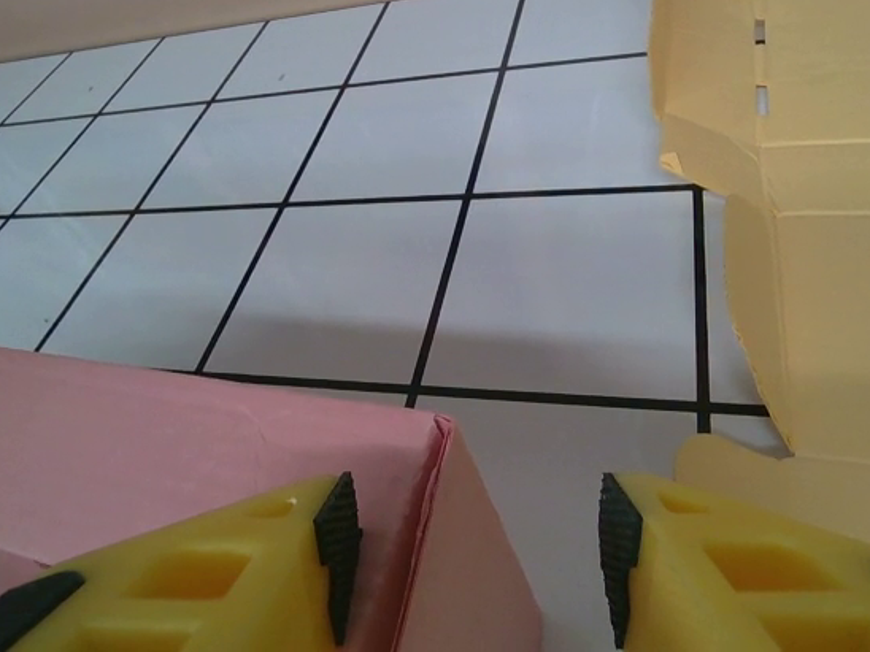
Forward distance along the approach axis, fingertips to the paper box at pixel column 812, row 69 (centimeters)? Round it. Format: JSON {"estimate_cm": 22}
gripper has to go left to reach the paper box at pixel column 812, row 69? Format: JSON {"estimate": false}
